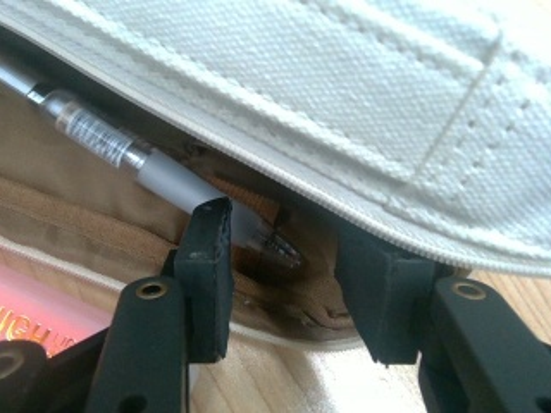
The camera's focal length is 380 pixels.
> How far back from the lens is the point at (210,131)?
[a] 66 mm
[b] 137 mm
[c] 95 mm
a
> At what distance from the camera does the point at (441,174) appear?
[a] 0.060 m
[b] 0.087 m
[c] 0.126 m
a
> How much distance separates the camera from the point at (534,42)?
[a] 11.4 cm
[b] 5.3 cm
b
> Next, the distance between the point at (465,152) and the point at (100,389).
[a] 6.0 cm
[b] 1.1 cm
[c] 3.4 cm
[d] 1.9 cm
a
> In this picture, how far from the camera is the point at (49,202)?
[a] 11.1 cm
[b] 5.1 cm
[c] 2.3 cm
a
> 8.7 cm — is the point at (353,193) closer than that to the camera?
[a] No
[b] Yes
b
